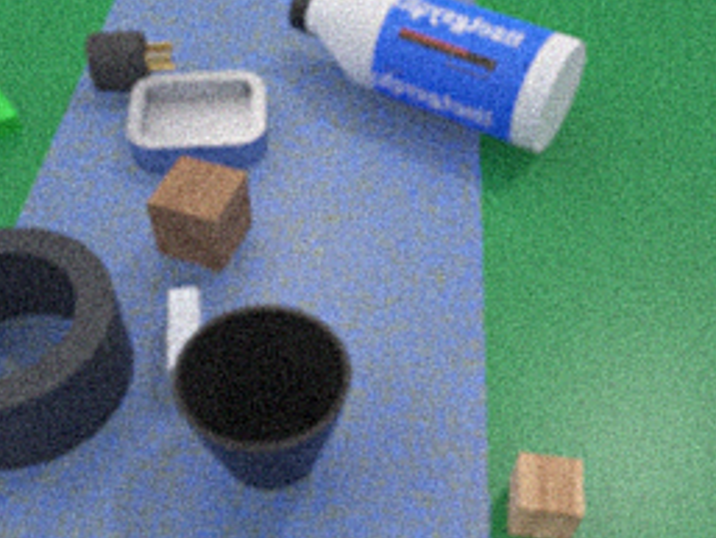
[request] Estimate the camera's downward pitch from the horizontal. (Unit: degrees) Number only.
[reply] 48
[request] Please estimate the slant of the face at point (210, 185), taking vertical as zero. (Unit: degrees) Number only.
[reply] 90
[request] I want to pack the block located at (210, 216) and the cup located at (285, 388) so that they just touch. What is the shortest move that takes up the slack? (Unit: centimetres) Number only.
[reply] 8
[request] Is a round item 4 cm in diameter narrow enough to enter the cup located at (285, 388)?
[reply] Yes
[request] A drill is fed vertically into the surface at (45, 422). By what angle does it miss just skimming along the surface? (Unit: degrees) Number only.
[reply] 0
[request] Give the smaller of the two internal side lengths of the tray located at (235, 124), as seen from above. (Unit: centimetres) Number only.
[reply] 5
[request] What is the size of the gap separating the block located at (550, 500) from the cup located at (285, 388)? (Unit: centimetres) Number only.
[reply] 8
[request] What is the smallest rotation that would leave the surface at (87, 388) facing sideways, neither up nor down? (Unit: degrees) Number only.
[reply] 0
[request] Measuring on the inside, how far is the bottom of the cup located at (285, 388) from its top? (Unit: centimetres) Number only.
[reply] 6
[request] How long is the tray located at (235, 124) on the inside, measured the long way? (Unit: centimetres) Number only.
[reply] 7
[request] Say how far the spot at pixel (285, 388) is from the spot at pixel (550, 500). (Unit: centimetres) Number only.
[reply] 13
